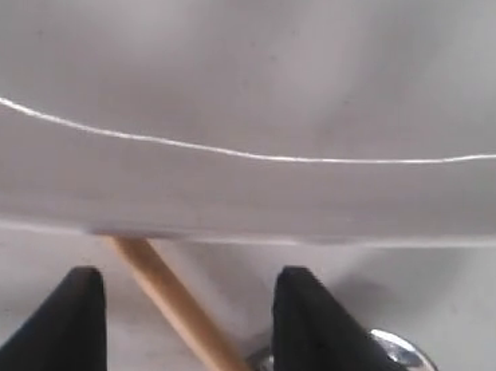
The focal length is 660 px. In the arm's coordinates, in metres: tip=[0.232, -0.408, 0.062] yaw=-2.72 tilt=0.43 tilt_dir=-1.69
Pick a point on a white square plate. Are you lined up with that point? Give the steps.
White square plate: at (224, 8)
Spot straight below the gripper: (162, 285)
Offset right in the image ≈ 0.015 m
Offset up in the image ≈ 0.062 m
Image right, in the arm's axes = (cos(yaw), sin(yaw)) = (cos(-2.72), sin(-2.72)) = (-0.912, -0.409)
Image up, in the arm's axes = (-sin(yaw), cos(yaw)) = (0.409, -0.912)
Move = offset right · image right + offset up · image up = 0.015 · (-0.912, -0.409) + 0.062 · (0.409, -0.912) = (0.012, -0.063) m
Goal = tip + move = (0.232, -0.408) + (0.012, -0.063) = (0.244, -0.471) m
Distance to move = √(0.012² + (-0.063)²) = 0.064 m
Lined up (within 0.02 m)? 0.064 ≥ 0.02, so no
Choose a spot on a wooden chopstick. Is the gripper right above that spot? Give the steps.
Wooden chopstick: at (204, 340)
Spot straight below the gripper: (162, 285)
Offset right in the image ≈ 0.009 m
Offset up in the image ≈ -0.012 m
Image right, in the arm's axes = (cos(yaw), sin(yaw)) = (cos(-2.72), sin(-2.72)) = (-0.912, -0.409)
Image up, in the arm's axes = (-sin(yaw), cos(yaw)) = (0.409, -0.912)
Move = offset right · image right + offset up · image up = 0.009 · (-0.912, -0.409) + (-0.012) · (0.409, -0.912) = (-0.013, 0.007) m
Goal = tip + move = (0.232, -0.408) + (-0.013, 0.007) = (0.219, -0.401) m
Distance to move = √((-0.013)² + 0.007²) = 0.015 m
Lined up (within 0.02 m)? 0.015 < 0.02, so yes
